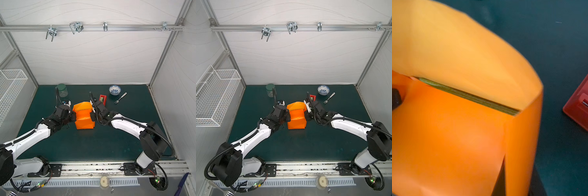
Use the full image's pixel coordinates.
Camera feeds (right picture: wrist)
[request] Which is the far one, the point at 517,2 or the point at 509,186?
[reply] the point at 517,2
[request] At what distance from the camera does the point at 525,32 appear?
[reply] approx. 11.3 inches
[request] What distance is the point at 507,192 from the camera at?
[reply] approx. 2.6 inches
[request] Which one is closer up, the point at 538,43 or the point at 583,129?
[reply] the point at 583,129
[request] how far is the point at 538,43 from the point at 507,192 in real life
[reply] approx. 10.8 inches
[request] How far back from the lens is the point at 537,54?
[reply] approx. 10.2 inches
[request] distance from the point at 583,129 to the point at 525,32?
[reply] approx. 8.9 inches
